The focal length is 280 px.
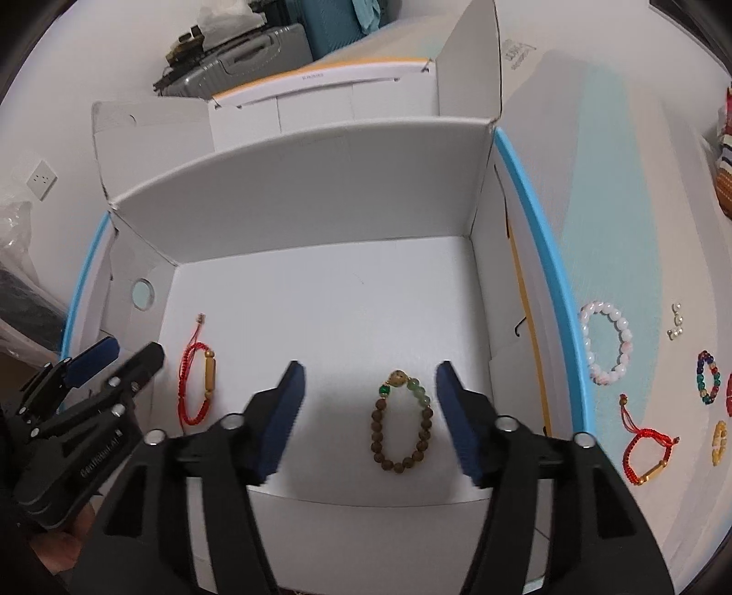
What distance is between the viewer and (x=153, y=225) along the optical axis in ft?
0.686

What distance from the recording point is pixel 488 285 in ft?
0.643

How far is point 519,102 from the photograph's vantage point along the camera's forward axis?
1.276 ft

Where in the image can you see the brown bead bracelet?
[405, 421]

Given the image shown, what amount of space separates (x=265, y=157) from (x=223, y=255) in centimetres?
14.1

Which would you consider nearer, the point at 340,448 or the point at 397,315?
the point at 340,448

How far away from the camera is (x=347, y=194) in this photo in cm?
20.2

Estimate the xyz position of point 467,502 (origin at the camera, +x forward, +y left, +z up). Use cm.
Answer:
(15.5, -6.7, -14.6)

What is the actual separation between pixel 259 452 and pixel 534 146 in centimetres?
44.8

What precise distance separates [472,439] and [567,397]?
0.156 ft

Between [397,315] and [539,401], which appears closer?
[539,401]

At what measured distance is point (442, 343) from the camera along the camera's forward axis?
0.683ft

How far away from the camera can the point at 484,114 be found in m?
0.153

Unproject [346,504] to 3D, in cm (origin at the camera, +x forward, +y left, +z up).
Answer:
(16.5, 2.0, -15.0)

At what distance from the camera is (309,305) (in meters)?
0.235

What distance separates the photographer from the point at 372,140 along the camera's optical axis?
158 millimetres

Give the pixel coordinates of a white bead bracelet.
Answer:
(606, 346)

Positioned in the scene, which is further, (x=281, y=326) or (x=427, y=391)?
(x=281, y=326)

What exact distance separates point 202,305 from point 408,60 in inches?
15.93

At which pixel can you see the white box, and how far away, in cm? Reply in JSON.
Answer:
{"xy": [320, 192], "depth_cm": 19.9}
